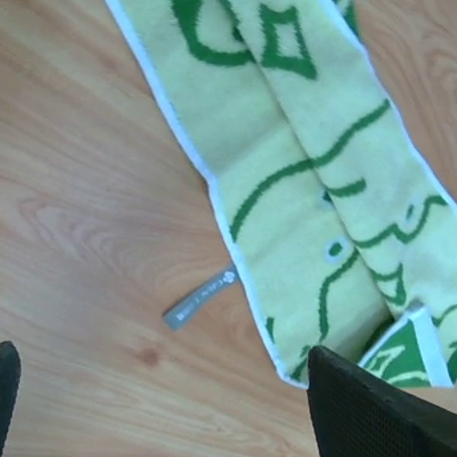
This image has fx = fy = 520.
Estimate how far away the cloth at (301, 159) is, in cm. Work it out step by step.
Real span: about 12.8 cm
Opposite edges: (211, 201), (397, 115)
Span in pixels = sqrt((397 - 211)^2 + (201 - 115)^2) = 205 px
Depth = focal length * real span / span in pixels = 520 * 12.8 / 205 = 32.5 cm
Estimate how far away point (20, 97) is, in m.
0.243
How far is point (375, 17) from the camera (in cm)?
29.5
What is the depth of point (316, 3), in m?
0.267
